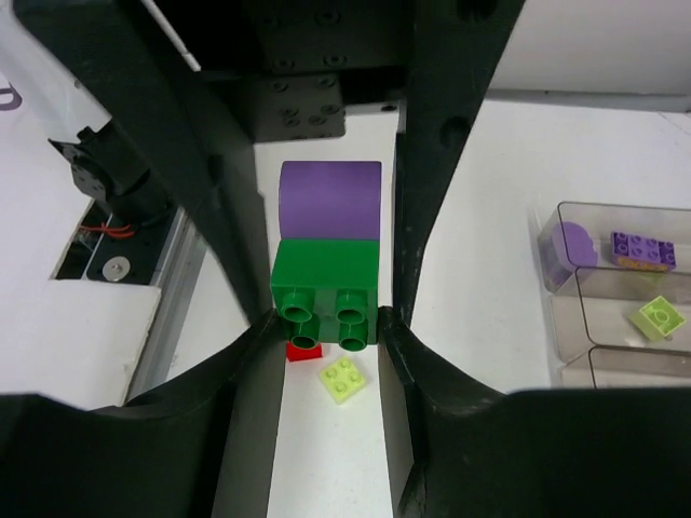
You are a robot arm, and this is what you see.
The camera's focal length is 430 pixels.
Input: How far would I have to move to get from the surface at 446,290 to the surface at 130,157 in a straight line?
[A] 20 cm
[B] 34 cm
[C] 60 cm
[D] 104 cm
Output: [B] 34 cm
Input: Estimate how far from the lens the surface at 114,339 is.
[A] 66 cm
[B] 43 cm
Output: [B] 43 cm
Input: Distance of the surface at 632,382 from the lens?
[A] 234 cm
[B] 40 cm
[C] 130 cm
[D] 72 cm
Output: [B] 40 cm
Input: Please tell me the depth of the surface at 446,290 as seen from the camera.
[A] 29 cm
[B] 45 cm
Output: [B] 45 cm
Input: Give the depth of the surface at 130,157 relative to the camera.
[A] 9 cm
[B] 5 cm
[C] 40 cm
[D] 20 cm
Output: [C] 40 cm
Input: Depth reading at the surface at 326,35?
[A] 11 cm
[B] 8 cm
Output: [A] 11 cm
